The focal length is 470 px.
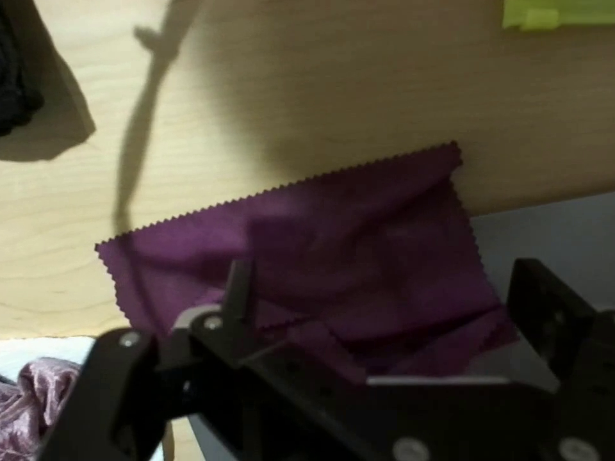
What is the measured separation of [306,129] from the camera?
19.3 cm

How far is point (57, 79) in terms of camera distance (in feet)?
0.641

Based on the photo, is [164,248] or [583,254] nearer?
[583,254]

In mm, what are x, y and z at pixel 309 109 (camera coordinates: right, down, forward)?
(1, -49, 190)

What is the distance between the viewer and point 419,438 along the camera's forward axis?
0.237 ft

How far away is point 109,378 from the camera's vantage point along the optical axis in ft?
0.306

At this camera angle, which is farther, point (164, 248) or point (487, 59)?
point (164, 248)

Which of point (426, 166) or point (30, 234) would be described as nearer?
point (426, 166)

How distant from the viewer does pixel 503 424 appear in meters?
0.086

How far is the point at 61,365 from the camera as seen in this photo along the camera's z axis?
24.5 cm

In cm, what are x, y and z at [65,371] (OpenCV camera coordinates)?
(-12.5, 7.3, 24.0)

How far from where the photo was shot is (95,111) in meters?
0.199

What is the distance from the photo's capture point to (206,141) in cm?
19.9

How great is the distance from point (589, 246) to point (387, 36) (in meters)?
0.117

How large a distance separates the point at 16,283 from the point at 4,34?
0.434 ft

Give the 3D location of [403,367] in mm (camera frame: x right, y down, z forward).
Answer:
(42, 60, 207)

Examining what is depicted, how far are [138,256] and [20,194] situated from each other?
6.2 cm

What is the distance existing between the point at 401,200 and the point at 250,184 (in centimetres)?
6.5

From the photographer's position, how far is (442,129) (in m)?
0.188

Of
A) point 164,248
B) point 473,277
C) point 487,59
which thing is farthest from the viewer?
point 164,248

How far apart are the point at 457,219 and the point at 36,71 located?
18.6 centimetres

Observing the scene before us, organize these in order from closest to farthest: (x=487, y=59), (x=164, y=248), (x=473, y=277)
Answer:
(x=487, y=59), (x=473, y=277), (x=164, y=248)

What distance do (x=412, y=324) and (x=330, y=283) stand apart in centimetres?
4.0
